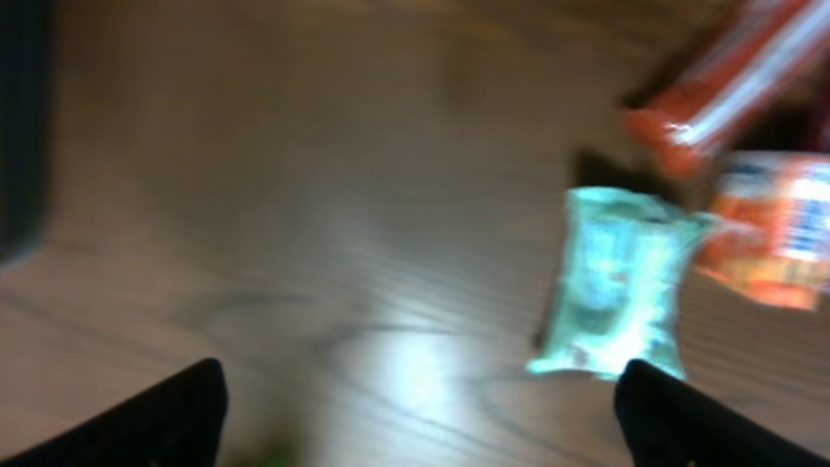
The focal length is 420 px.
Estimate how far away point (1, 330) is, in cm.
31.9
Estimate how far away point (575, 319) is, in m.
0.244
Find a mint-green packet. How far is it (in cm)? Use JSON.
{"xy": [636, 238], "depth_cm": 21.5}
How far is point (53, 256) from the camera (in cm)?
30.0
